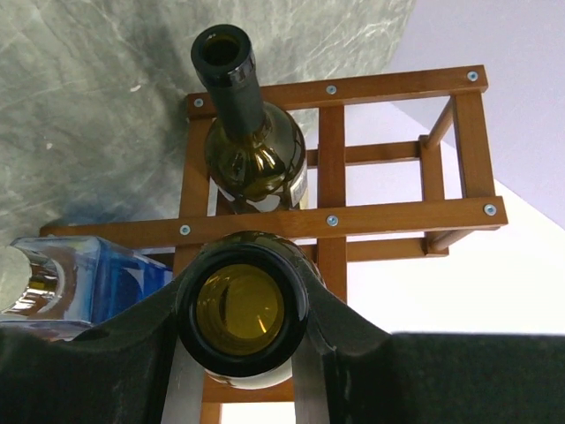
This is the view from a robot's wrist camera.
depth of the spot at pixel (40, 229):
11 inches.
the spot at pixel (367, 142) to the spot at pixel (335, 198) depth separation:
14 inches.
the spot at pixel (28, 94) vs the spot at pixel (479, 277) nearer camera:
The spot at pixel (28, 94).
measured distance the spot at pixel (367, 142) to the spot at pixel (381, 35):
7 inches.
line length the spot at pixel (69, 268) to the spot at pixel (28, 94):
4 inches.
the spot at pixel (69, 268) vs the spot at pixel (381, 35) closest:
The spot at pixel (69, 268).
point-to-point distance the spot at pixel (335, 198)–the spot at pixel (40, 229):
9 inches.
